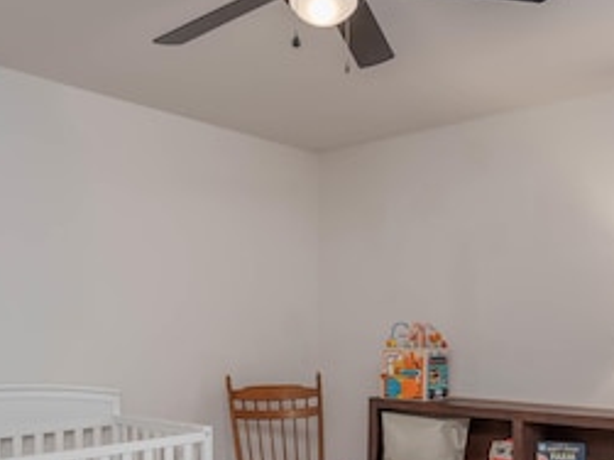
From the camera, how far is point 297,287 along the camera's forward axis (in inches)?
174

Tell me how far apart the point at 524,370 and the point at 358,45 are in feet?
6.62

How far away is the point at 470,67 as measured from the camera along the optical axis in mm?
3118

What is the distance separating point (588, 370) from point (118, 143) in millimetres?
2533

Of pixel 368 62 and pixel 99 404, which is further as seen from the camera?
pixel 99 404

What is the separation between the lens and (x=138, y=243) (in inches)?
144

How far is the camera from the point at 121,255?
11.8 ft

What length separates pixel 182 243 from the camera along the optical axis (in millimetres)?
3850

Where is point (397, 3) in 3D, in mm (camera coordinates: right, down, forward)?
(319, -757, 2555)

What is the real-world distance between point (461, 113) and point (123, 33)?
1.74 meters

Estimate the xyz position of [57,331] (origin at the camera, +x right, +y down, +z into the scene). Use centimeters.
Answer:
(-114, 48, 331)

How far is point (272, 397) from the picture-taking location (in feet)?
12.2

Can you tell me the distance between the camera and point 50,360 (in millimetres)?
3268

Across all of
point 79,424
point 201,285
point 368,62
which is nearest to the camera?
point 368,62

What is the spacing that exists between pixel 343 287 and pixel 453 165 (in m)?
1.02

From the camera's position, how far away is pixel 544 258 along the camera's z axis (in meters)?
3.50

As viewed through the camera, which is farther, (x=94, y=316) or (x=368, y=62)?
(x=94, y=316)

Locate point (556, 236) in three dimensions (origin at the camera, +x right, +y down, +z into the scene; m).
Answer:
(1.24, 0.04, 3.47)

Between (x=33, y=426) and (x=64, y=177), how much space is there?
1.15 meters

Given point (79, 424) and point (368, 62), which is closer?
point (368, 62)

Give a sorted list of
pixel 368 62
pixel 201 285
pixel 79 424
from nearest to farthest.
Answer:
1. pixel 368 62
2. pixel 79 424
3. pixel 201 285

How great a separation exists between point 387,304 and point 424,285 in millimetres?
275

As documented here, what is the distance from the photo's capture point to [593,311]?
3286 millimetres
